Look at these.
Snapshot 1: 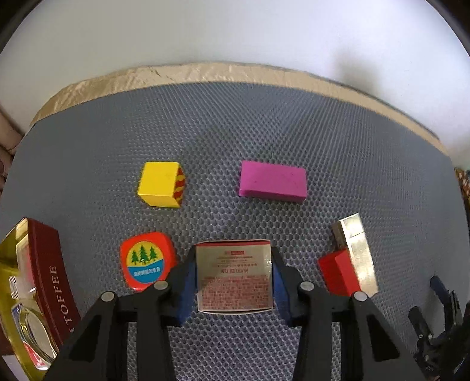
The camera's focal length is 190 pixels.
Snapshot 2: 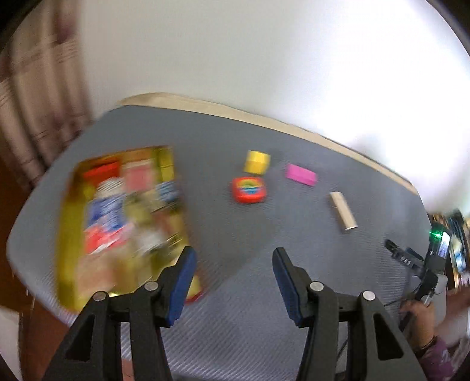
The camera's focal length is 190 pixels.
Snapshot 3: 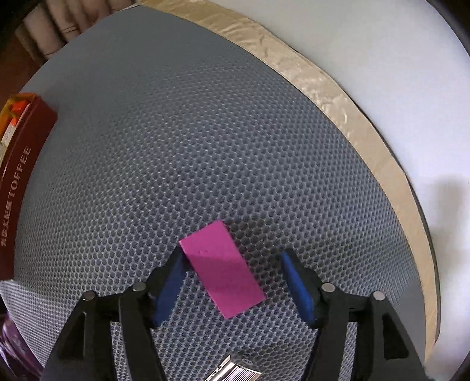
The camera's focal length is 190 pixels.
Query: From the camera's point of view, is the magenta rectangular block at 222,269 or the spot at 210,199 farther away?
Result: the spot at 210,199
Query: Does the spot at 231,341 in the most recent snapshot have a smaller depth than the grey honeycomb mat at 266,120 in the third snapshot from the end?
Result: yes
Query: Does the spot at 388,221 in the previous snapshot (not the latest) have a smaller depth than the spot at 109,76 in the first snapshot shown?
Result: no
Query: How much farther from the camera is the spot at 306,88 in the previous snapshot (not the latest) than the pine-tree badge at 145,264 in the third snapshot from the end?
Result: 30.6 centimeters
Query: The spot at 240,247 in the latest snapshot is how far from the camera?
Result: around 12.1 centimeters
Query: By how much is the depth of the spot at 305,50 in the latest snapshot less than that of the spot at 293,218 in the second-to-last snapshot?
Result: 11.8 centimeters
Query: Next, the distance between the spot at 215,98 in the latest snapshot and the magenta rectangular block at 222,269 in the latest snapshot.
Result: around 13.3 centimeters
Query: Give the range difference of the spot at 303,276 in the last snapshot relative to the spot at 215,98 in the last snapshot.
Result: around -6.5 centimeters
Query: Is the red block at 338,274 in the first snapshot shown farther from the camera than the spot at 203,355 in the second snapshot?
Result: no
